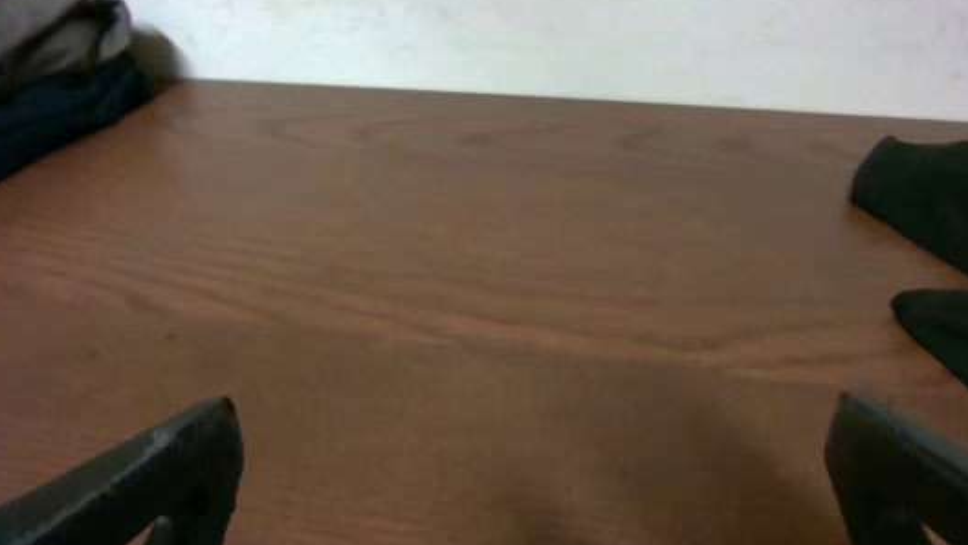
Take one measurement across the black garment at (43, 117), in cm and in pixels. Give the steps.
Real size ≈ 5.7 cm
Endpoints: (31, 84), (55, 148)
Size in pixels = √((55 − 31)² + (148 − 84)²) = 68 px
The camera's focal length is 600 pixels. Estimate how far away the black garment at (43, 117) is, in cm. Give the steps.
Depth = focal length × real size ÷ size in pixels = 600 × 5.7 ÷ 68 = 50.3 cm
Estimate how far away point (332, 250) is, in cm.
39.7
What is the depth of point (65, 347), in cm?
32.4
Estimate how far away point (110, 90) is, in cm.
57.3
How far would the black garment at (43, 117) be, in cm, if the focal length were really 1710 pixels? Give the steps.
Depth = focal length × real size ÷ size in pixels = 1710 × 5.7 ÷ 68 = 143.3 cm
